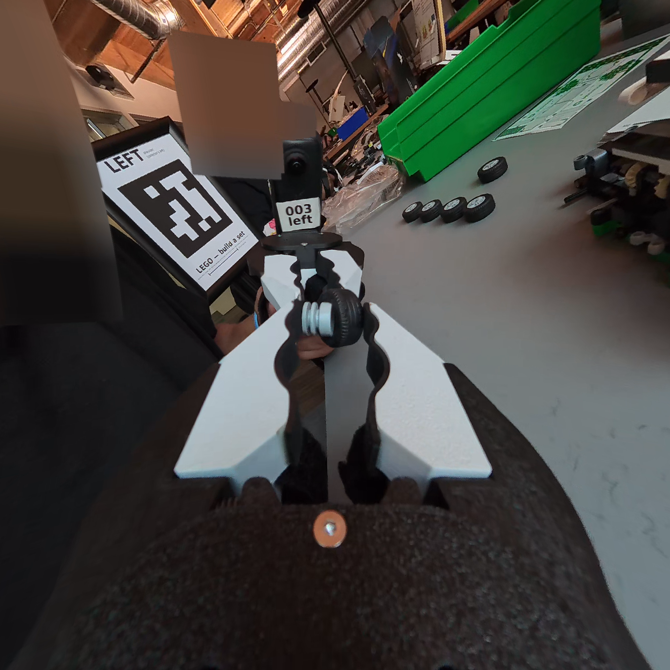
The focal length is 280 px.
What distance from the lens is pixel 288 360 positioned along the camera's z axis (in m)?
0.104

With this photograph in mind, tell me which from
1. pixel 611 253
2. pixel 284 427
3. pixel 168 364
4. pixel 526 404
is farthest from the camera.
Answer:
pixel 168 364

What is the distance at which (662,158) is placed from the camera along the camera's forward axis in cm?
12.2

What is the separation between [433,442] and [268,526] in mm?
41

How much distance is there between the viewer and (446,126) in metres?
0.426

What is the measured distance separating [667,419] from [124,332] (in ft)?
1.210

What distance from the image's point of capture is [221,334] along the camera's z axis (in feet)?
1.470

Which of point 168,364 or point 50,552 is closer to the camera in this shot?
point 50,552

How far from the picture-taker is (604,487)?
4.34 inches

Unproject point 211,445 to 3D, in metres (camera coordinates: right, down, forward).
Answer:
(-0.030, 0.027, 0.068)

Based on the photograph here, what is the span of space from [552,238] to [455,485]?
0.769ft

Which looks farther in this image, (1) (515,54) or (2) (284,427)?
(1) (515,54)

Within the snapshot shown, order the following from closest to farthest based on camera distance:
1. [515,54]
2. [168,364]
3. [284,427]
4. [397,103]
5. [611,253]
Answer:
1. [284,427]
2. [611,253]
3. [168,364]
4. [515,54]
5. [397,103]

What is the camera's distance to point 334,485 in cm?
18.9

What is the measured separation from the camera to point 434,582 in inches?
1.71

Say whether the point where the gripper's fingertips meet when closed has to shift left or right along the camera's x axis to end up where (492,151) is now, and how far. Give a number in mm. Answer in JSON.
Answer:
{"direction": "right", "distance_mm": 222}

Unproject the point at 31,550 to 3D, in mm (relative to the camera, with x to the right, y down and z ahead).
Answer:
(-170, 121, 157)

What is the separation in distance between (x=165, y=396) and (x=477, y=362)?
0.861 ft

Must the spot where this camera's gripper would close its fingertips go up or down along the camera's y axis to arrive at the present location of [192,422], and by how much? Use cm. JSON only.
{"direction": "down", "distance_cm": 3.8}

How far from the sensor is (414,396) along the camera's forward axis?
8.1 cm

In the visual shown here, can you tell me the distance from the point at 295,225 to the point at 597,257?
0.759ft

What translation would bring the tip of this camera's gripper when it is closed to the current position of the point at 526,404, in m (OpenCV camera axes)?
(0.102, 0.052, -0.004)

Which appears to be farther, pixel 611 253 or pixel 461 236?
pixel 461 236

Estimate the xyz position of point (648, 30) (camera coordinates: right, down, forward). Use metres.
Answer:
(0.377, -0.366, 0.338)

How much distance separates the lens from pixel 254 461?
6.6cm

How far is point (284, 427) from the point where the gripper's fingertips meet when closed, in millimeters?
90

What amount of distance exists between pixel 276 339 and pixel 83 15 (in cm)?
470.5
